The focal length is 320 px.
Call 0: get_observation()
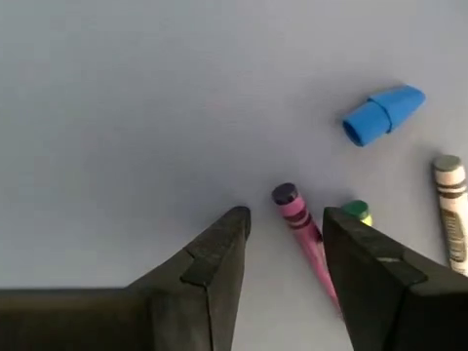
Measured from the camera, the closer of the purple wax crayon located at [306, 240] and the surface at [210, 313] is the surface at [210, 313].
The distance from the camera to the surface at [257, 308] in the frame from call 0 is 118 millimeters.
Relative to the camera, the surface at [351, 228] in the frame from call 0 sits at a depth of 88 millimeters.
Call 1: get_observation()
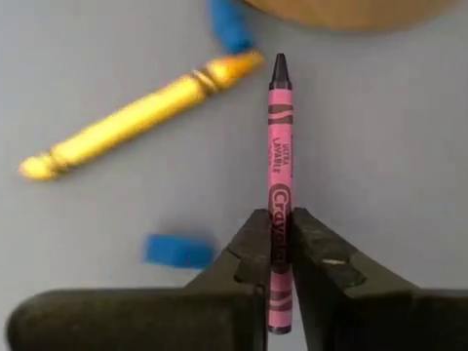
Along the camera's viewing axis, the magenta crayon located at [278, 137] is 103 millimeters out.
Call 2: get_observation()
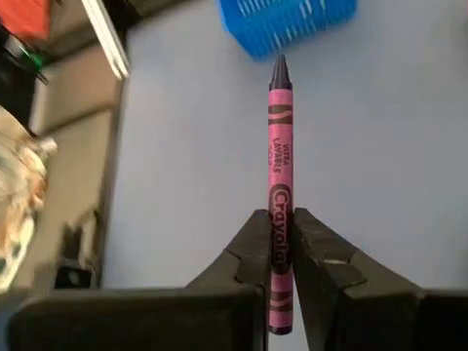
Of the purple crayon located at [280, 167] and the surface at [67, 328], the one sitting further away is the purple crayon located at [280, 167].
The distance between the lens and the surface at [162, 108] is 418 millimeters.
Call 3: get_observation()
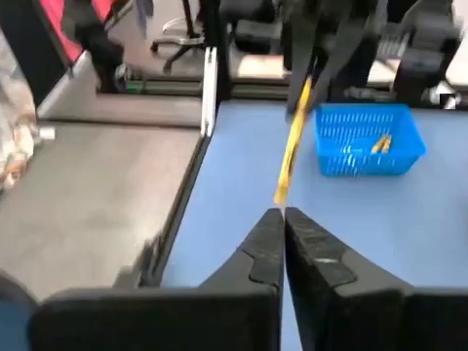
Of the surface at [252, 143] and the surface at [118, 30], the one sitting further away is the surface at [118, 30].
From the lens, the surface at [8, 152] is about 1834 millimeters away.
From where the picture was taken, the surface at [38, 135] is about 1943 millimeters away.
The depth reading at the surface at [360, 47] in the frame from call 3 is 232 millimeters.
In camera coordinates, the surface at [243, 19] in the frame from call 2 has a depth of 336 millimeters.
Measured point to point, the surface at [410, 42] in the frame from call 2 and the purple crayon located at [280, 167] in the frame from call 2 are 284 millimeters apart.
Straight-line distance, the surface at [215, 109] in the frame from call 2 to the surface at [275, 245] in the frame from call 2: 294 millimeters.
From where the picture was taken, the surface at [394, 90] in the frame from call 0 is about 90 millimeters away.
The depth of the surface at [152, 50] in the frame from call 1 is 120 millimeters.
